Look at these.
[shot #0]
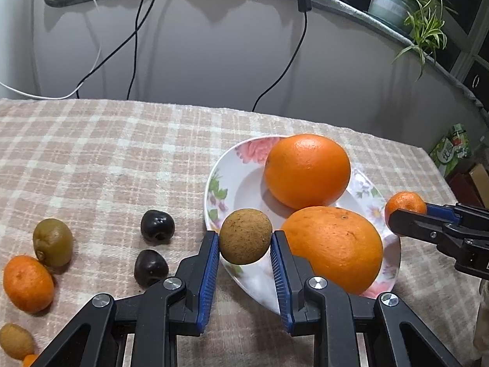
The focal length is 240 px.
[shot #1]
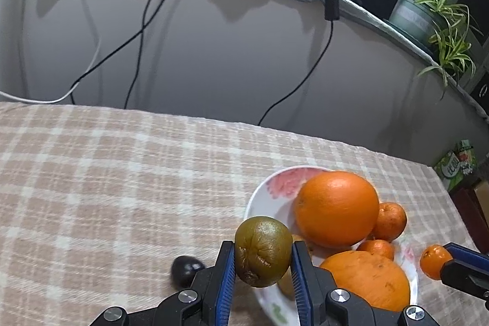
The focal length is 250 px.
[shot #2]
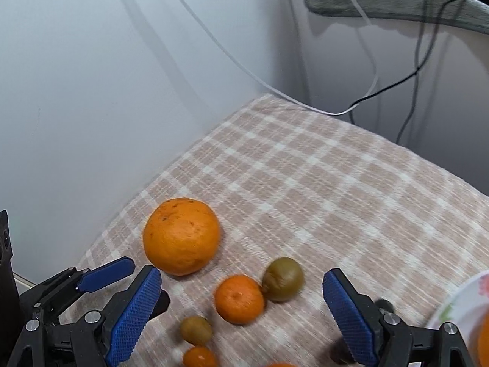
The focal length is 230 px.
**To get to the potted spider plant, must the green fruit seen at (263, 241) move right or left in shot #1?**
Right

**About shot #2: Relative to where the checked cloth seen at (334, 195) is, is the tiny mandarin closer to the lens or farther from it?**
Closer

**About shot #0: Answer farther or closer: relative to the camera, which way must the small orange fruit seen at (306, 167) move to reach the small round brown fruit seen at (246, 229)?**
Closer

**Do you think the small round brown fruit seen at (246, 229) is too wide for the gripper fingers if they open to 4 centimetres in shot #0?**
No

